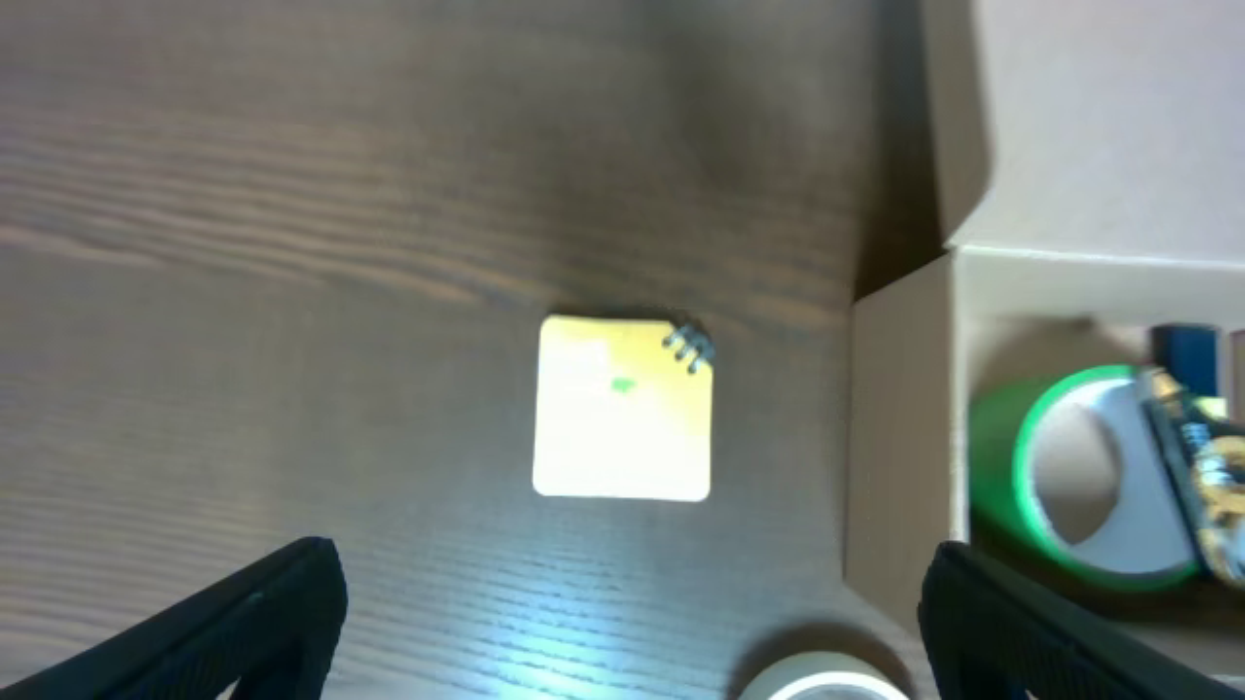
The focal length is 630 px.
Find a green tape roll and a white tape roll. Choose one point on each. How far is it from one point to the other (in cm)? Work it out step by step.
Green tape roll: at (1135, 557), depth: about 25.9 cm
White tape roll: at (827, 669), depth: about 27.1 cm
Difference across the image: about 13.5 cm
Depth difference = 27.1 - 25.9 = 1.2 cm
Distance = sqrt(difference across the image^2 + depth difference^2) = sqrt(13.5^2 + 1.2^2) = 13.6 cm
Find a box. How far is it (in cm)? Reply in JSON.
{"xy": [1086, 105], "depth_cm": 21.9}
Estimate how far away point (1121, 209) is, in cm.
21.0
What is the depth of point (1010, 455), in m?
0.25
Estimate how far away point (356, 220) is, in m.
0.31
